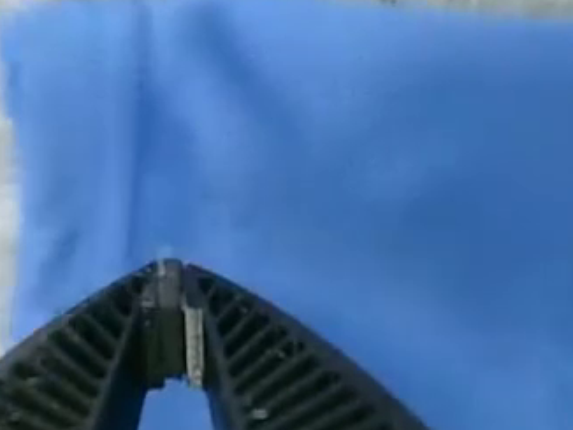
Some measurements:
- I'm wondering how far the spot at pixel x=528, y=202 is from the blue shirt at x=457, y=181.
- 1.3 centimeters
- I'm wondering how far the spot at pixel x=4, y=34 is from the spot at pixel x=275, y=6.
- 4.7 centimeters
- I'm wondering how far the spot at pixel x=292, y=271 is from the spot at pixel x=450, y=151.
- 3.4 centimeters
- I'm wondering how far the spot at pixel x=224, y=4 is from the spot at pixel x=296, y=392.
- 6.7 centimeters
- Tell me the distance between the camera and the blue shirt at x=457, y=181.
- 14.1 centimeters
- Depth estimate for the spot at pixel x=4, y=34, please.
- 13.4 centimeters
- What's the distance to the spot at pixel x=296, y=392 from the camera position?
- 9.8 centimeters
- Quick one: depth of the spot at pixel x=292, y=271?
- 14.4 centimeters
